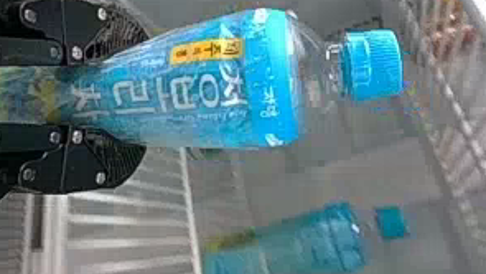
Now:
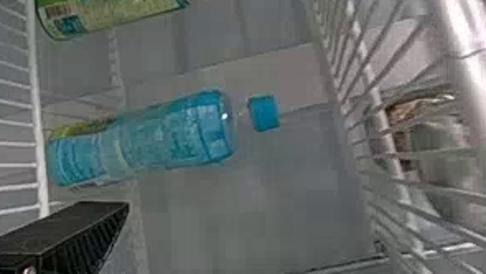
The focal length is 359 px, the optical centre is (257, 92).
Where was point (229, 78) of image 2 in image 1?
[340, 176]
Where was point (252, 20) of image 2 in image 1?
[355, 119]
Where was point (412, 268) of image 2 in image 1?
out of view
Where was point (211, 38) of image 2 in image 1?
[318, 139]
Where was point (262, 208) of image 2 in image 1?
out of view
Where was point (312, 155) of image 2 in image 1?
[434, 253]
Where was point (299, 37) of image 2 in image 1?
[402, 132]
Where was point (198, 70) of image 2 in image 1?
[310, 170]
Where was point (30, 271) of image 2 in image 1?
on the gripper
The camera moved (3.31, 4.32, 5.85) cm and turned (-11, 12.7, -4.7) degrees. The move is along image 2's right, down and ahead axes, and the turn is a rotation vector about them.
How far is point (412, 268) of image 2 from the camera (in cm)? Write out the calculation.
Match in image 1: out of view, so can't triangulate
Depth by eye ~ 29.0 cm
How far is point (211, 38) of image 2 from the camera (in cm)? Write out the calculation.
Match in image 1: (318, 139)
Lens distortion: small
With the camera's turn undone = (318, 139) rotated by (11, -12.7, 4.7) degrees = (236, 71)
Shift in y = 71 - 38 = 33 px
Pixels from centre = 71 - 92 = -21 px
Depth = (focal length * move down - pixels from centre * move ahead) / shift = (359 * 4.32 - (-21) * 5.85) / 33 = (1550.88 - (-122.85)) / 33 = 1673.73 / 33 = 50.7 cm
